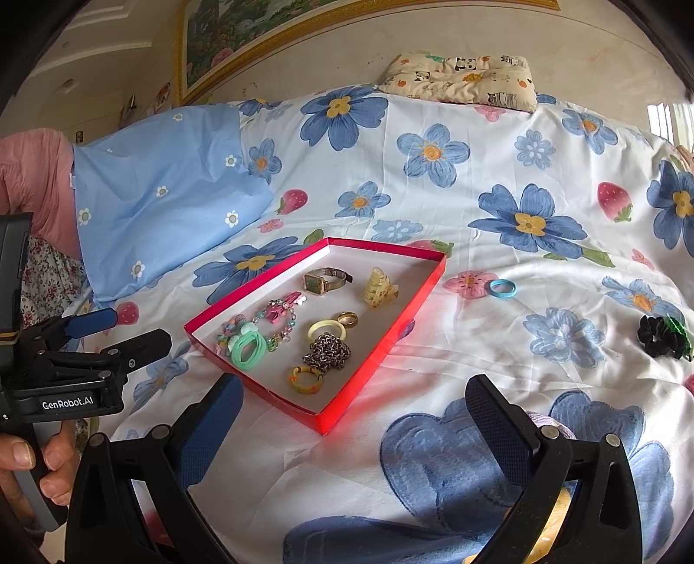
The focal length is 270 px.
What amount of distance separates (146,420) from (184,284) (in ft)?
1.175

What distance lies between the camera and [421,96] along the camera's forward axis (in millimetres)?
556

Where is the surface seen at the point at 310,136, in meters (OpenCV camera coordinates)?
(-0.123, -0.479, 0.690)

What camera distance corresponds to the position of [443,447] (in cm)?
14.3

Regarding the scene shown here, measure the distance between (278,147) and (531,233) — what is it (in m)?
0.778

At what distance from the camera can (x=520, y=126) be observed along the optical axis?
0.471 m

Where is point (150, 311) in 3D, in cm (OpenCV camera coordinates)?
(-39.2, 2.8, 41.2)

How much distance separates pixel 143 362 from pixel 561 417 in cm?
28.2

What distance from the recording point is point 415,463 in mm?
134

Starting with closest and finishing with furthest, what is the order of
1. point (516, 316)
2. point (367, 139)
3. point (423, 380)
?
1. point (423, 380)
2. point (516, 316)
3. point (367, 139)

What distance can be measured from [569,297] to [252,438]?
1.288 feet

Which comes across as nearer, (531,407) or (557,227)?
(531,407)

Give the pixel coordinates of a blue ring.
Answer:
(502, 288)

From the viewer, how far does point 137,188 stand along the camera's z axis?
575mm

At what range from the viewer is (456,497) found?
107 mm

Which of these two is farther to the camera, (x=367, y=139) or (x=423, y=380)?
(x=367, y=139)

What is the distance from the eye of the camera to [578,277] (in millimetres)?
310

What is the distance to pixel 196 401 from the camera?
200mm
